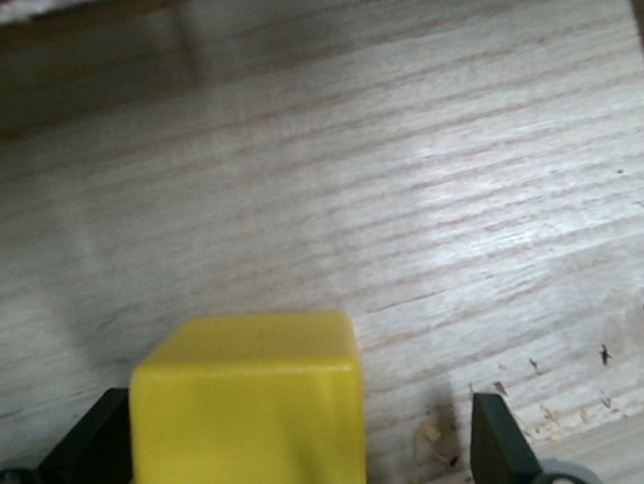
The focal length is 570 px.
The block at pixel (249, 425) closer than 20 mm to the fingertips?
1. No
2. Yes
1
